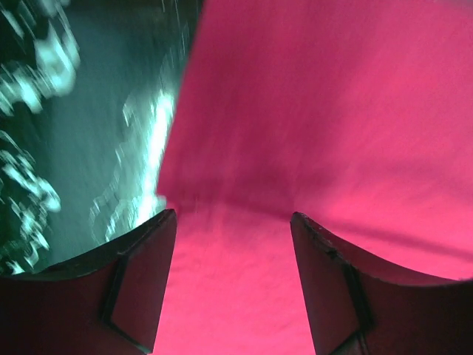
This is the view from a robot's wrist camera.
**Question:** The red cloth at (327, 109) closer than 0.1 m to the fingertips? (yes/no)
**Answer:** yes

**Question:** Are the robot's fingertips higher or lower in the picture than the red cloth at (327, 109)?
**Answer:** lower

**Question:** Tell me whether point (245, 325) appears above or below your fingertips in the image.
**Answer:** below

